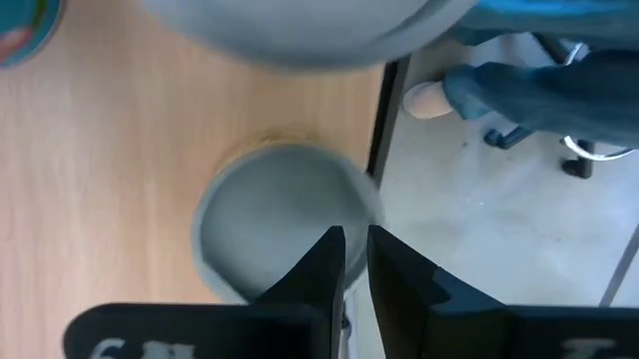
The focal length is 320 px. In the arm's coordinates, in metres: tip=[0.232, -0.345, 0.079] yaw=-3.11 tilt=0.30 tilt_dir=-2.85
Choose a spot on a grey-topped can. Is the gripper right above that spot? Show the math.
Grey-topped can: at (285, 213)
Going straight down, the gripper lands at: (326, 209)
Gap right in the image ≈ -0.017 m
Gap up in the image ≈ -0.001 m
Image right, in the arm's axes = (cos(yaw), sin(yaw)) = (cos(-3.11), sin(-3.11)) = (-1.000, -0.032)
Image up, in the arm's axes = (-sin(yaw), cos(yaw)) = (0.032, -1.000)
Move = gap right × image right + gap up × image up = -0.017 × (-1.000, -0.032) + (-0.001) × (0.032, -1.000) = (0.017, 0.002) m
New position = tip + move = (0.232, -0.345) + (0.017, 0.002) = (0.249, -0.343) m
Distance to move = √(0.017² + 0.002²) = 0.017 m
Lined up (within 0.02 m)? 0.017 < 0.02, so yes
